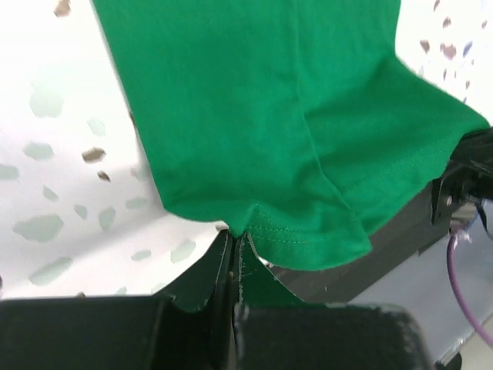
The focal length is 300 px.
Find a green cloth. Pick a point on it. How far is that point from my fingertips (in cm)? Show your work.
Where the fingertips would meet: pixel (234, 237), depth ≈ 14.8 cm
Green cloth: pixel (286, 127), depth ≈ 20.6 cm
Forward = object depth − fingertip depth = 20.6 − 14.8 = 5.8 cm
Right of the fingertips ≈ 3.2 cm
Down from the fingertips ≈ -6.5 cm
Straight-line distance = √(forward² + right² + down²) = √(5.8² + 3.2² + (-6.5)²) = 9.3 cm
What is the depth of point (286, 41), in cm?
18.3
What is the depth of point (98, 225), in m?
0.163
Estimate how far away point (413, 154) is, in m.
0.185
